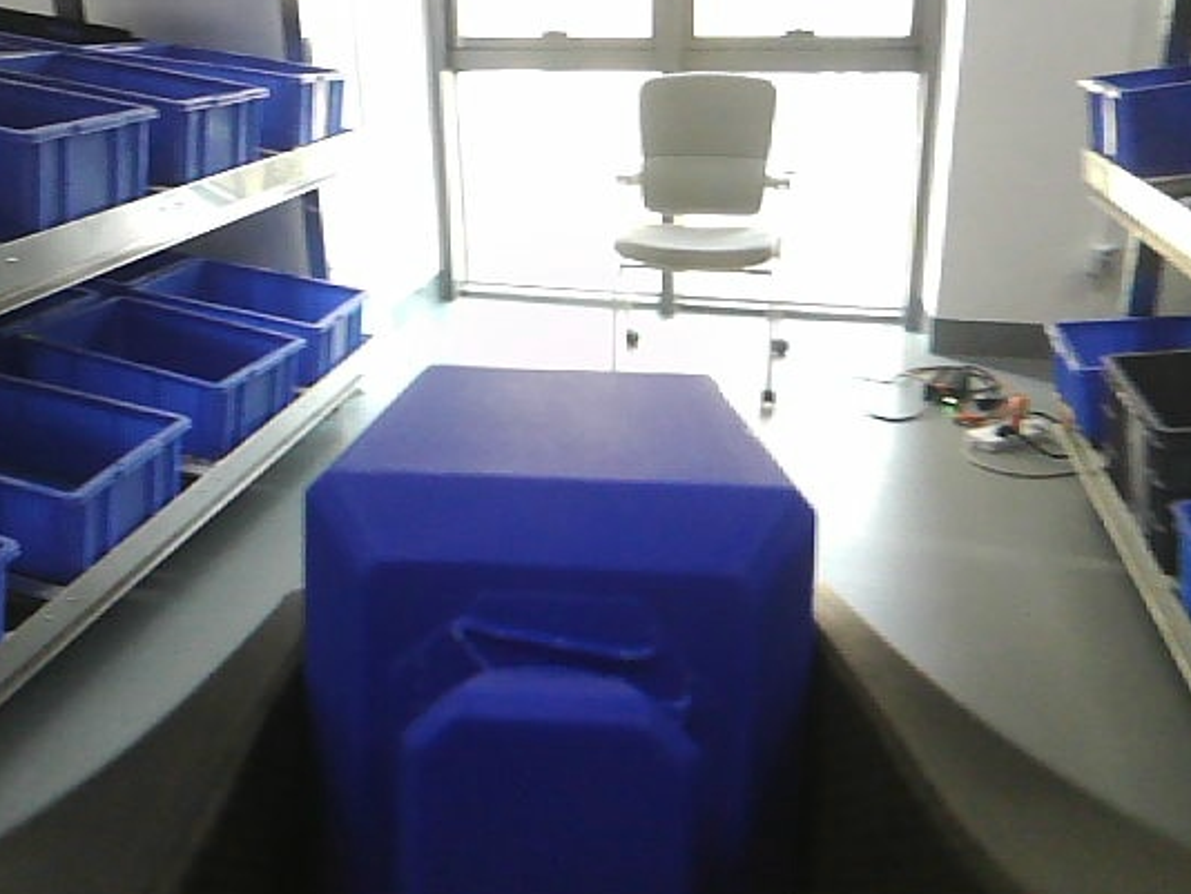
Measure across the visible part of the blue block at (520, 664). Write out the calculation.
True size ≈ 4.4 cm
Endpoints: (306, 664), (810, 664)
Apparent size = 810 − 306 = 504 px
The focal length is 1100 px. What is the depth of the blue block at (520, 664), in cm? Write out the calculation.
Distance = focal length × true size ÷ apparent size = 1100 × 4.4 ÷ 504 = 9.6 cm
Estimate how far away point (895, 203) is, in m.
3.75
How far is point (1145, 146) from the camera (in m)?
2.02
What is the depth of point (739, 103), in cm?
323.9
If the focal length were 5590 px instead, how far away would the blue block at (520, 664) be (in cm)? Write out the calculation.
Distance = focal length × true size ÷ apparent size = 5590 × 4.4 ÷ 504 = 48.8 cm
